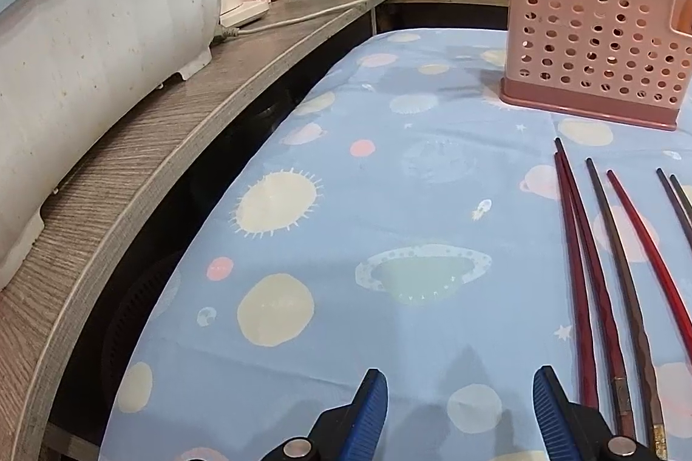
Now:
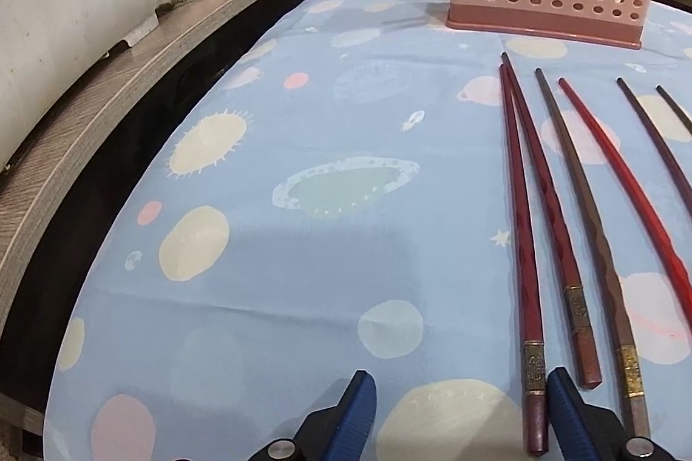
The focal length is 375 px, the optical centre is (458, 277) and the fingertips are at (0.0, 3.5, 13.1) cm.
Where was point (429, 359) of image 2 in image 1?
[506, 435]
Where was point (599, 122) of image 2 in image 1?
[642, 219]
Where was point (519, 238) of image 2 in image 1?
[580, 333]
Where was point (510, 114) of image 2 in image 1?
[568, 210]
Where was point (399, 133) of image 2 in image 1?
[470, 221]
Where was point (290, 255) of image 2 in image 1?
[378, 335]
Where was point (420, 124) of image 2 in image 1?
[488, 214]
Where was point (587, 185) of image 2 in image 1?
[631, 283]
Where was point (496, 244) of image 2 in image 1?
[559, 338]
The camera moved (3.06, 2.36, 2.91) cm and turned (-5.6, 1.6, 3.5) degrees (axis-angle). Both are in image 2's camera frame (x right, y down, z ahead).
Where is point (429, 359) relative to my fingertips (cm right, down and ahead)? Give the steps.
Same point in image 1: (506, 435)
Lens distortion: small
Corrected for the turn = (506, 435) rotated by (5.6, -1.6, -3.5) degrees = (502, 390)
Parallax in x = 502 − 429 = 73 px
Pixels from centre = 502 − 458 = 44 px
Depth = (focal length × move right − pixels from centre × move ahead) / parallax = (375 × 3.06 − 44 × 2.91) / 73 = (1147.5 − 128.04) / 73 = 1019.46 / 73 = 14.0 cm
Right of the camera = (x − centre x) × depth / focal length = (429 − 458) × 14.0 / 375 = -1.1 cm
Down from the camera = (y − centre y) × depth / focal length = (359 − 277) × 14.0 / 375 = 3.1 cm
Offset = (right, down, depth) − fingertips = (-1.1, 3.1, 14.0) − (0.0, 3.5, 13.1) = (-1.1, -0.4, 0.9) cm
Is that point where the fingertips would close? maybe
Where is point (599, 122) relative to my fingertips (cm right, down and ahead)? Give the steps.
Same point in image 1: (642, 219)
Lens distortion: too large to triangulate
Depth ≈ 20.2 cm
Right of the camera ≈ 8.6 cm
Down from the camera ≈ -9.4 cm
Offset = (right, down, depth) − fingertips = (8.6, -9.4, 20.2) − (0.0, 3.5, 13.1) = (8.6, -12.9, 7.1) cm
Is that point where the fingertips would close? no
